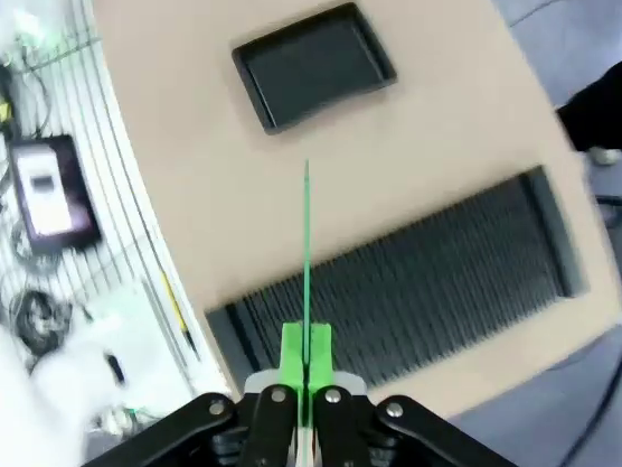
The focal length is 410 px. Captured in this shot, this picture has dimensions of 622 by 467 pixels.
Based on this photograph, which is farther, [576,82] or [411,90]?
[576,82]

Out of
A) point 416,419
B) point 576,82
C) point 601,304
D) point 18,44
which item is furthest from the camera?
point 576,82

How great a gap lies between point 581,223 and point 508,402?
114.8 centimetres

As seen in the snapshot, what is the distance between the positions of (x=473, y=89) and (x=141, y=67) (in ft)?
1.637

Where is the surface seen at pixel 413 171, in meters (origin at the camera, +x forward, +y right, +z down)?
(0.516, 0.136, -0.082)

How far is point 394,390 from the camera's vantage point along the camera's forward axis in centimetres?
50.6

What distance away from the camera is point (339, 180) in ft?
1.719

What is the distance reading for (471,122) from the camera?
1.672ft

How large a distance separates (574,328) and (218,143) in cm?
58.3

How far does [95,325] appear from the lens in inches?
26.10

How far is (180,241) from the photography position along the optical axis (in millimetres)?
541

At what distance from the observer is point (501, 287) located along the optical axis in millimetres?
482

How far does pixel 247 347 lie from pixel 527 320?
385mm

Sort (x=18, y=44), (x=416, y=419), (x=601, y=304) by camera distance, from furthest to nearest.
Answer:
1. (x=18, y=44)
2. (x=601, y=304)
3. (x=416, y=419)

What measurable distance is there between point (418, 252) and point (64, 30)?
87.1 cm

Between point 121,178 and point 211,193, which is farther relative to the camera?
point 121,178

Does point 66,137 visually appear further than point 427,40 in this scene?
Yes

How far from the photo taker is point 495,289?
1.583 feet

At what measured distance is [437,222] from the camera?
1.616ft

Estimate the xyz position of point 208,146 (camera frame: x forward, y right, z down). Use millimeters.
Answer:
(539, -143, -123)

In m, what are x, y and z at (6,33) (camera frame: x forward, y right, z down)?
(0.635, -0.691, -0.463)

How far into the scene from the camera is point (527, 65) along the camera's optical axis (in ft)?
1.648

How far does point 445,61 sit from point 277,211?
0.321 meters
